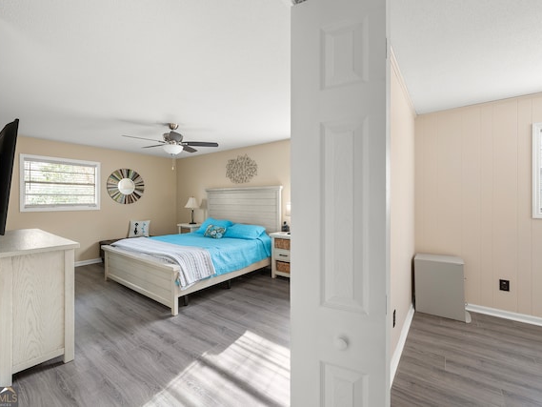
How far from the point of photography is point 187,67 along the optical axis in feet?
6.77

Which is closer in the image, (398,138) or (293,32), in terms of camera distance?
(293,32)

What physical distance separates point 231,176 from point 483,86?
4232 mm

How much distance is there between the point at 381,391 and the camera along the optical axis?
2.73 feet

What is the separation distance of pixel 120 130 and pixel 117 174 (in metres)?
1.96

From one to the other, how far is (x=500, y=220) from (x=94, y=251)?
658 centimetres

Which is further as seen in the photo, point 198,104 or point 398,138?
point 198,104

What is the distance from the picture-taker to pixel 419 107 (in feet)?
9.65

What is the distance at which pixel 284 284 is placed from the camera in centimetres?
386

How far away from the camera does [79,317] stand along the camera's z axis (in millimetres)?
2665

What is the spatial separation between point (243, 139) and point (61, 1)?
3299mm

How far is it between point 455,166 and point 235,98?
266 centimetres

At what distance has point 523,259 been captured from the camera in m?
2.71

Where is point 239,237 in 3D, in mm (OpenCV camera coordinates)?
(-569, 612, 4440)

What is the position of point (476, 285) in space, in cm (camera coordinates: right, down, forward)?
(234, 94, 294)

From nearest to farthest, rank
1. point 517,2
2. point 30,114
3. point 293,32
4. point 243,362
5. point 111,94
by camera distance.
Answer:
1. point 293,32
2. point 517,2
3. point 243,362
4. point 111,94
5. point 30,114

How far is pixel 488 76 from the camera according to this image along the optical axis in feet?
7.42

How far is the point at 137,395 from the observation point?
1.64 metres

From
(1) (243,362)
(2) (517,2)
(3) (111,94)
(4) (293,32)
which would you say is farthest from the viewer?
(3) (111,94)

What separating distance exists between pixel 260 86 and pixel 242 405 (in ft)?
8.42

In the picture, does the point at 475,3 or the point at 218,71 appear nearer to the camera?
the point at 475,3

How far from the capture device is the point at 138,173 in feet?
19.0

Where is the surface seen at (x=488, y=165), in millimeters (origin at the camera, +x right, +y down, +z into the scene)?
(2389, -419, 2850)
